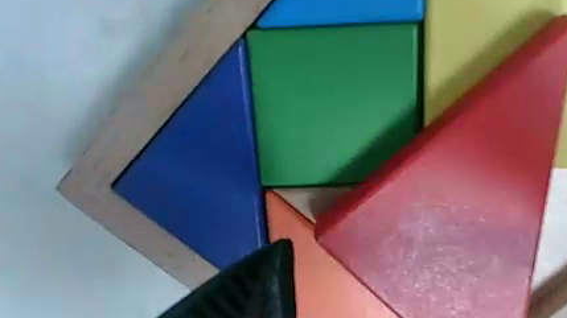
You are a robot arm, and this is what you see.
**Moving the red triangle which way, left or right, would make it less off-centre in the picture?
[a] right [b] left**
[b]

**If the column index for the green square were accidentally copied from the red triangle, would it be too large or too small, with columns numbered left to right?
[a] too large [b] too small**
[a]

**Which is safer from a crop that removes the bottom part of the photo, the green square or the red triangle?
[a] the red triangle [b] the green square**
[b]

